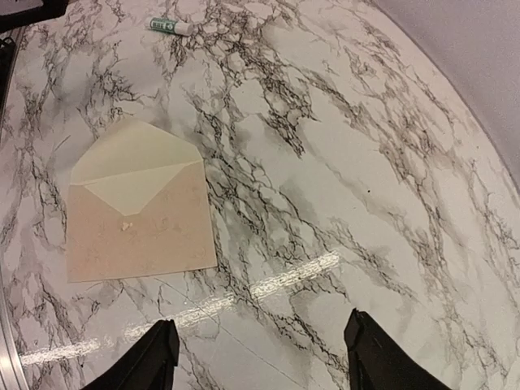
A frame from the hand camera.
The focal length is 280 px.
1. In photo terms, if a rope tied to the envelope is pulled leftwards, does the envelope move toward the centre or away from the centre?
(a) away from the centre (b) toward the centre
(a) away from the centre
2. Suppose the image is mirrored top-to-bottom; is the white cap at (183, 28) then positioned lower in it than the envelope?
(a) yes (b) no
(a) yes
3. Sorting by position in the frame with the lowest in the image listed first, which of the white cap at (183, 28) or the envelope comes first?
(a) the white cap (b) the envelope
(b) the envelope
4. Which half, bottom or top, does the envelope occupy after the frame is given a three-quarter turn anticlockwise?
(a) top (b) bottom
(a) top
